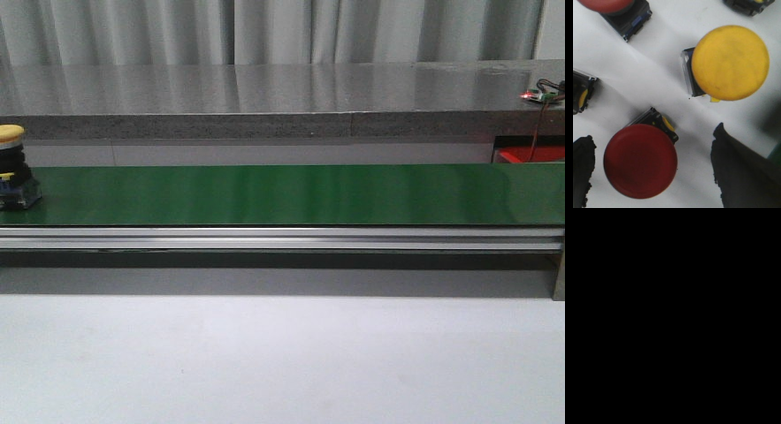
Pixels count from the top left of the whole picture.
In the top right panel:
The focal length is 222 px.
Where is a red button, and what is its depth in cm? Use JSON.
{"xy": [640, 161], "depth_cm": 11.3}
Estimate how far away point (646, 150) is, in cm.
11.3
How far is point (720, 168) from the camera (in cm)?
11.4
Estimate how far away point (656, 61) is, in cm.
18.6
